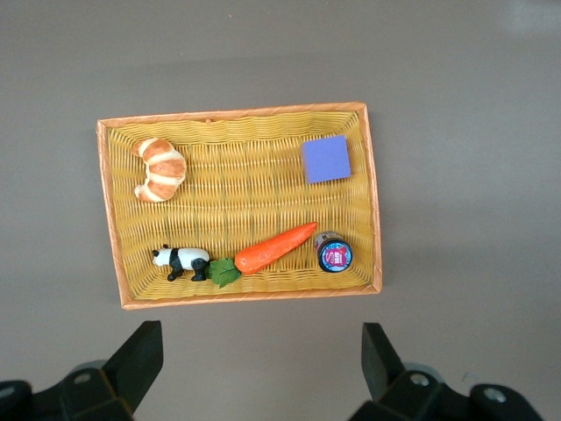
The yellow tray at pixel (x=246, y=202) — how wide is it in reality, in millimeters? About 275 mm.
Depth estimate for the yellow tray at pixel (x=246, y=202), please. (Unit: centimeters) About 55.3 cm.
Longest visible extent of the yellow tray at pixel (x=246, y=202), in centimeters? About 39.4 cm.
